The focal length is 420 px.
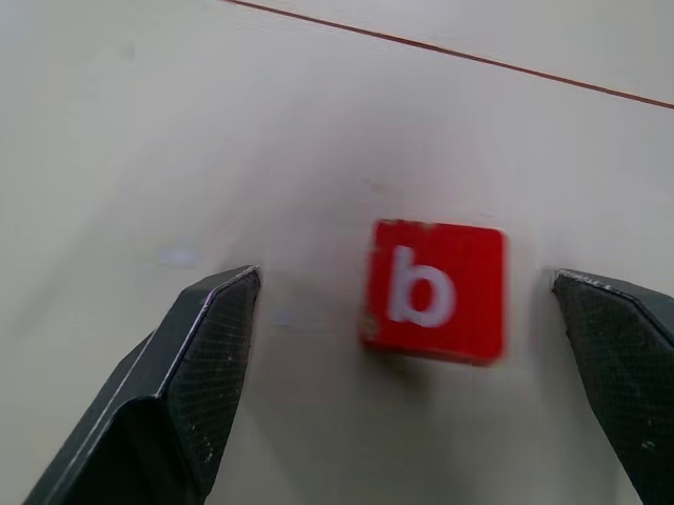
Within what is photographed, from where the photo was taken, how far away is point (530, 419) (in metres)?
0.088

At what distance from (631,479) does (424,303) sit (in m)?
0.046

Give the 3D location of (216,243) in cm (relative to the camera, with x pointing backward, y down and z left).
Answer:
(-11.1, -0.2, 3.1)

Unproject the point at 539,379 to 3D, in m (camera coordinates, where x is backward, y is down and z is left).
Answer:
(-0.092, 0.028, -0.046)

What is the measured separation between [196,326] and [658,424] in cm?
7.5

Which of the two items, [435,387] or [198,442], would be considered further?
[435,387]

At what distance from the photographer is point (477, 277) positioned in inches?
3.50

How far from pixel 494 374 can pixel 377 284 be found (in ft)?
0.111

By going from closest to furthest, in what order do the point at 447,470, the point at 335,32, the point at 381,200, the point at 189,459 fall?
the point at 189,459
the point at 447,470
the point at 381,200
the point at 335,32

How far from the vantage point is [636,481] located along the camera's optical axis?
0.069m

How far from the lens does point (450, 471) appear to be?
0.277 feet

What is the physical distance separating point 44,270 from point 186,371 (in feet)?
0.243

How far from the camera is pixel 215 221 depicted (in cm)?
11.4

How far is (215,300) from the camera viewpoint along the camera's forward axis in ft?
0.244

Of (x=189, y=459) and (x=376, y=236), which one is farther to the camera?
(x=376, y=236)

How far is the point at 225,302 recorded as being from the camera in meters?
0.078

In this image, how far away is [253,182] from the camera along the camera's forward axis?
11.9cm

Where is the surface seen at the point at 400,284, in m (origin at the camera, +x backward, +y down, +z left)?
(-0.090, 0.007, -0.014)

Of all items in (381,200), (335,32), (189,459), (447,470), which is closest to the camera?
(189,459)

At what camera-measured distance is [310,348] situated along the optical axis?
3.82 inches

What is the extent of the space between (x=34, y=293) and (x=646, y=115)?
0.186 meters
